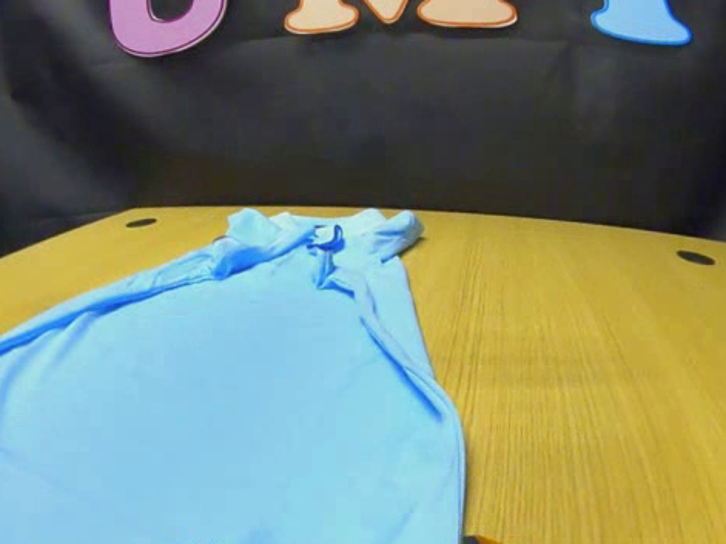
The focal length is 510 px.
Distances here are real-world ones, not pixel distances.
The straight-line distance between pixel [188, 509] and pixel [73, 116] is 90.2 cm.
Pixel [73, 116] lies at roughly 78.8 cm from the camera.
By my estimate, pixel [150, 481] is 19.8 cm from the camera.
